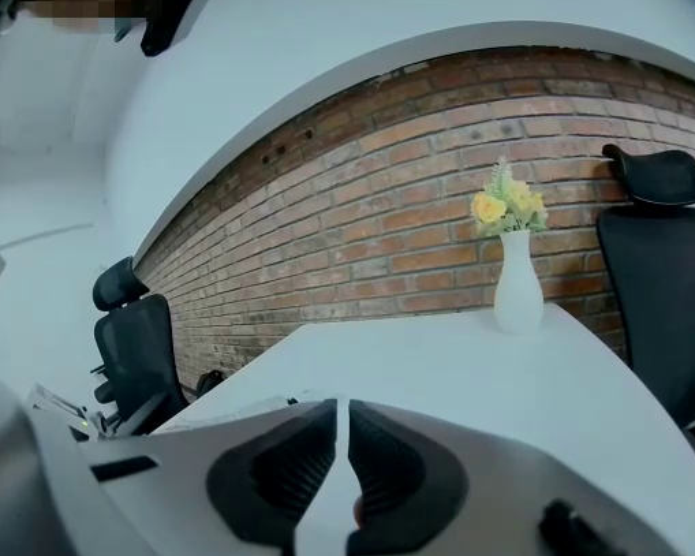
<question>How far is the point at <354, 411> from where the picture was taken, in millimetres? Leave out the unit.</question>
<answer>92</answer>
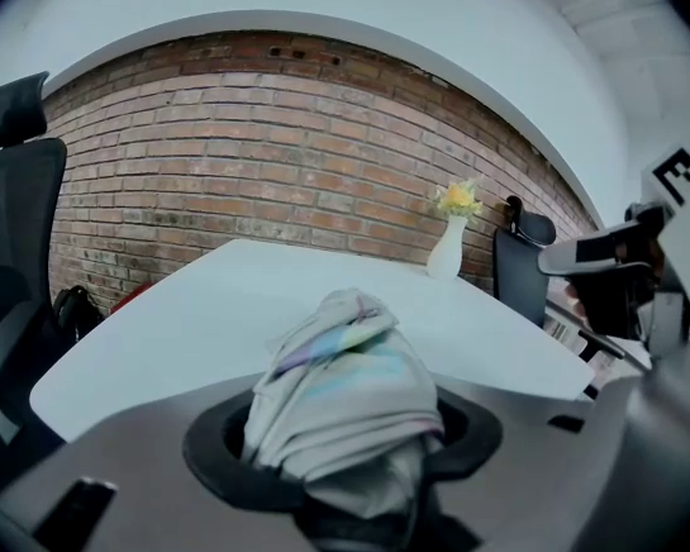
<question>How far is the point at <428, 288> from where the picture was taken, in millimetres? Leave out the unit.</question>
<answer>483</answer>
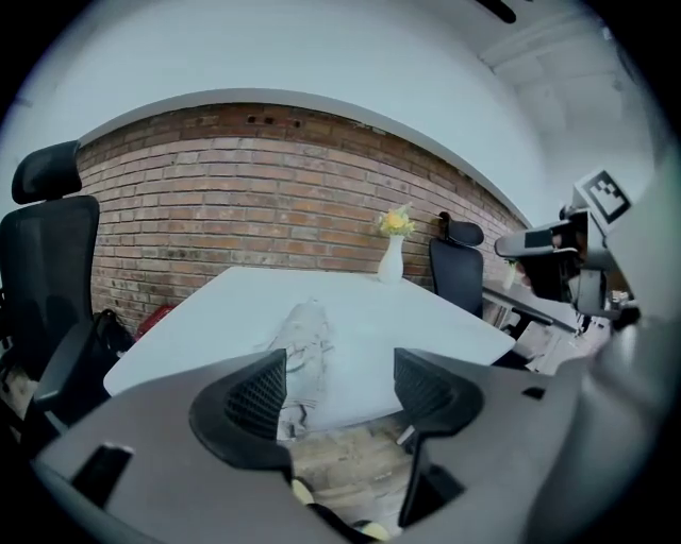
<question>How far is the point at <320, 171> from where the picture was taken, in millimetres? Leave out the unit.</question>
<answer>609</answer>
